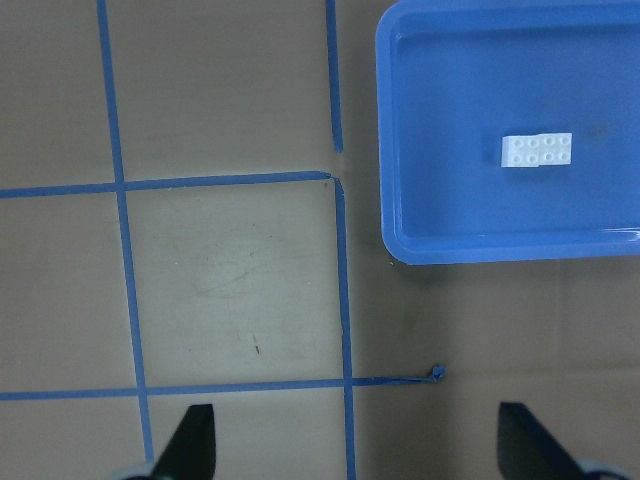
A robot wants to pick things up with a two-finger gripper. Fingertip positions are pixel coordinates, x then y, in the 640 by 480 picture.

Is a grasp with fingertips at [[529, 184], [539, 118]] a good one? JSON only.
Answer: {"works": true}

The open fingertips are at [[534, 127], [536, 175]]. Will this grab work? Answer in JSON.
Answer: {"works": true}

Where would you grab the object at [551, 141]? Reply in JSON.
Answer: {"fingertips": [[531, 176], [533, 126]]}

